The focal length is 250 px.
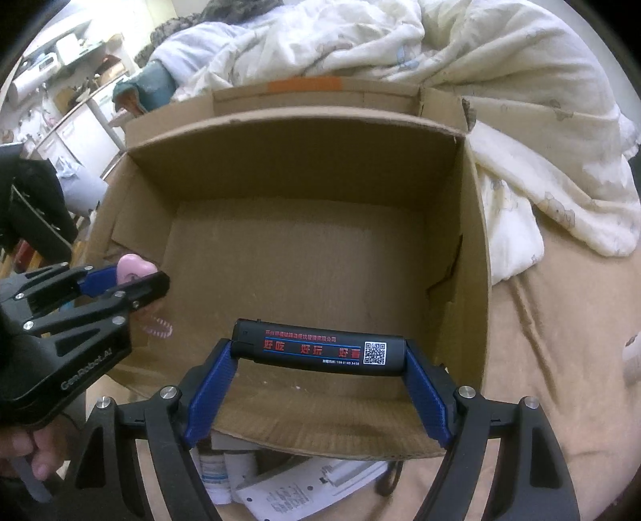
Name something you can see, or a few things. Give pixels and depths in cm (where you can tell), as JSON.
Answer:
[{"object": "tan sheet", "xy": [561, 341]}, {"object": "pink toy", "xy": [134, 269], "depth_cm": 13.4}, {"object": "rumpled white duvet", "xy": [521, 120]}, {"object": "black lighter", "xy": [321, 349], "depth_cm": 10.3}]

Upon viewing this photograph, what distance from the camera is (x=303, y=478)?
0.129m

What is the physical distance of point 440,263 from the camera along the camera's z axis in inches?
6.61

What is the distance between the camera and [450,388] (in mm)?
72

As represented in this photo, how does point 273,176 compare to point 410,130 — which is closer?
point 410,130

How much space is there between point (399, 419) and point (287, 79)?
38.1cm

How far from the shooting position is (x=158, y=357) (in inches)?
7.97

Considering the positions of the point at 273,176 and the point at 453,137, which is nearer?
the point at 453,137

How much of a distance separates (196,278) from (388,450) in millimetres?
223

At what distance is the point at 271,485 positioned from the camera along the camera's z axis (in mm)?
124

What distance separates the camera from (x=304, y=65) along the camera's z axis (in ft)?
0.772

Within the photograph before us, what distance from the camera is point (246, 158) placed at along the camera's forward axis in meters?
0.176

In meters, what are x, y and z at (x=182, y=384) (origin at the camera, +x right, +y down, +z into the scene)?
(-0.049, 0.039, 0.074)

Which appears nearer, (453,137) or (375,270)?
(453,137)

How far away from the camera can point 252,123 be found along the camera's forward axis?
0.138 metres

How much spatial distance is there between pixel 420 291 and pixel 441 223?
0.200 ft

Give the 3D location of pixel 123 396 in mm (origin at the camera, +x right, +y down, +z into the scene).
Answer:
(-222, 135, 189)

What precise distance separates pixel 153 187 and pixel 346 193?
19.8cm
